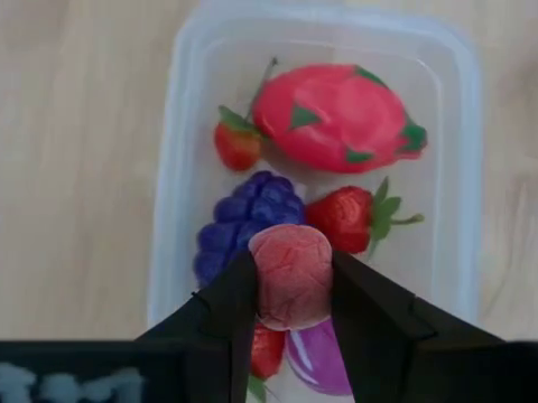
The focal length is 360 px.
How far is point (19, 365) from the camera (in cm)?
3.5
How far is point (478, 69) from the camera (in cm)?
20.0
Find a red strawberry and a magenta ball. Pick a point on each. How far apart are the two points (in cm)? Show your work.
Red strawberry: at (350, 214), depth: about 16.0 cm
Magenta ball: at (313, 347), depth: about 14.3 cm
Offset in the image plane: about 5.5 cm
Depth offset = 16.0 - 14.3 = 1.7 cm
Total distance = sqrt(offset in the image plane^2 + depth offset^2) = sqrt(5.5^2 + 1.7^2) = 5.8 cm
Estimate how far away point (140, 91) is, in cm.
18.6
